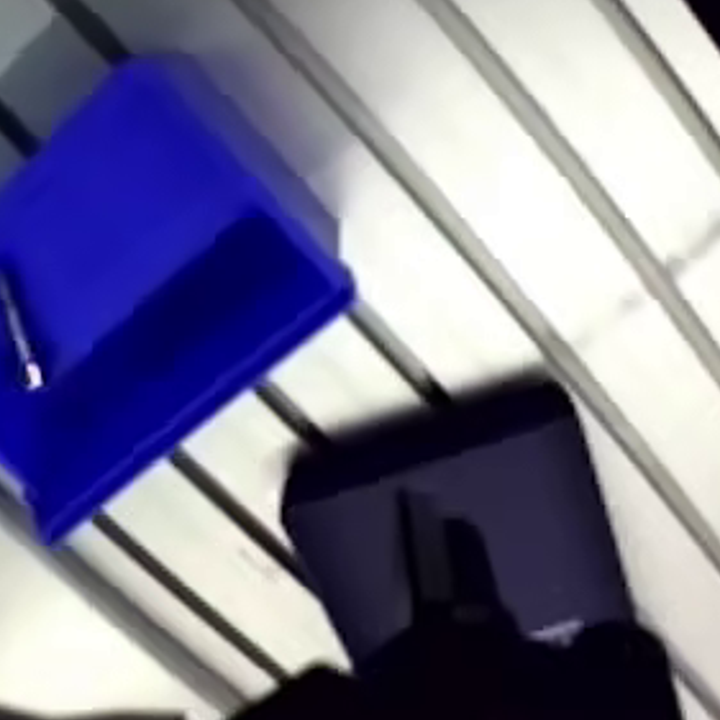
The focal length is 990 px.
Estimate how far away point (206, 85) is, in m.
0.33
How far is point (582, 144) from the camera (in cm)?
35.2
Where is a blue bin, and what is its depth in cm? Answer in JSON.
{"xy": [155, 231], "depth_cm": 37.0}
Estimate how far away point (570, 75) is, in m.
0.34
